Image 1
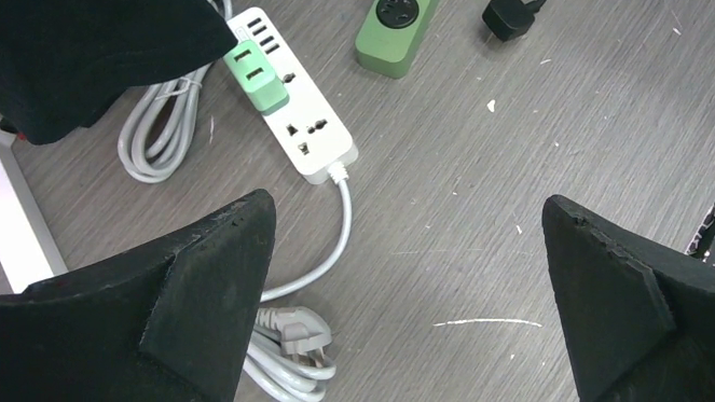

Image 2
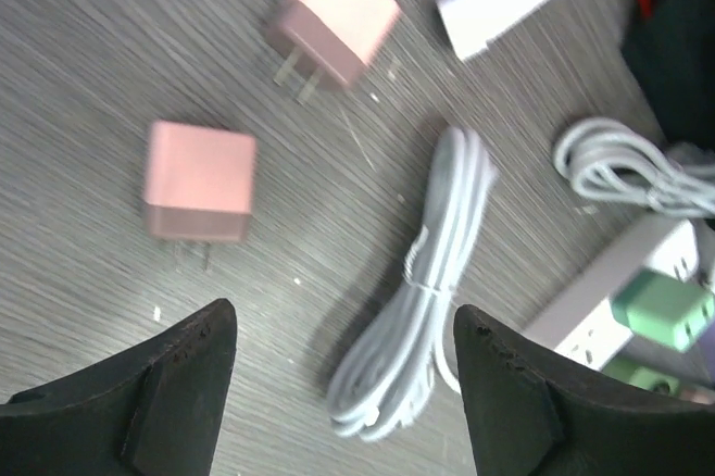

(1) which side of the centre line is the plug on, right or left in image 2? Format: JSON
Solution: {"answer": "right"}
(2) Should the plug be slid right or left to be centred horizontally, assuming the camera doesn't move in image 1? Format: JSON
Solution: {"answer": "left"}
